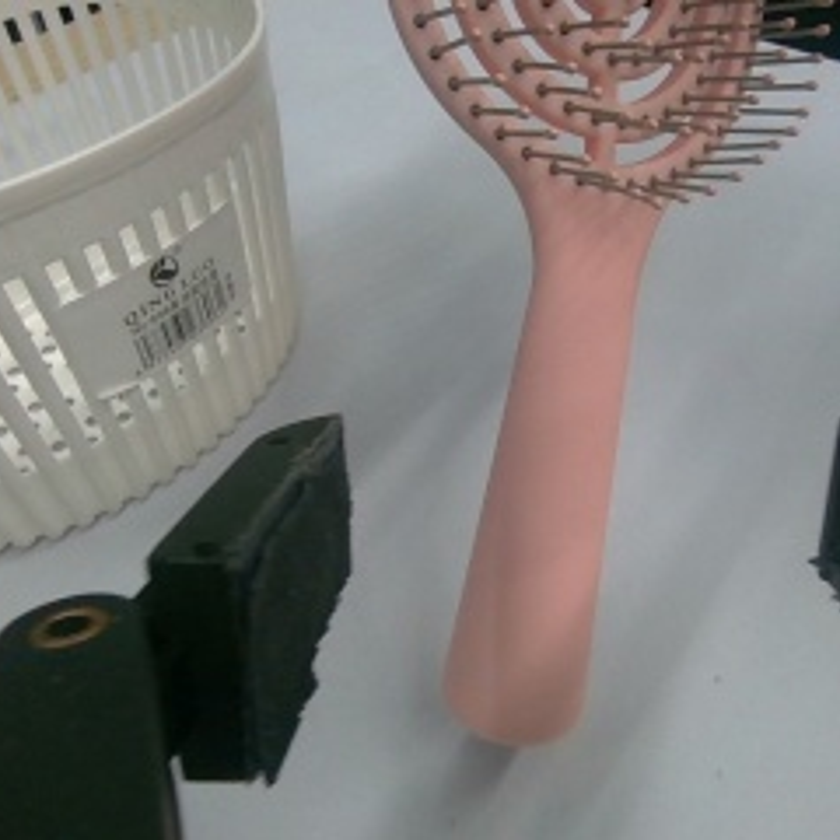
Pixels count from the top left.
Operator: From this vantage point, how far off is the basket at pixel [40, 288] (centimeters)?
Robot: approximately 14.9 centimeters
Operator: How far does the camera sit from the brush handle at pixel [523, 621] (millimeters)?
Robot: approximately 149 millimeters
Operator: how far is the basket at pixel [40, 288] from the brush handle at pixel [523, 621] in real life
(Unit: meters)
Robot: approximately 0.116 meters
